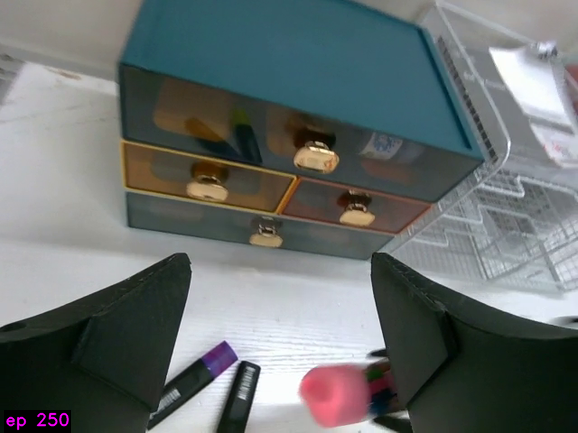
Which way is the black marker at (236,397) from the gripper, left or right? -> left
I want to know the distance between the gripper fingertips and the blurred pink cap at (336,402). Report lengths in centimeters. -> 14.8
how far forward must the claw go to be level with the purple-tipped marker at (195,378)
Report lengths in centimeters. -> 1.7
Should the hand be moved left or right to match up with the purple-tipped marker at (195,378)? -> left
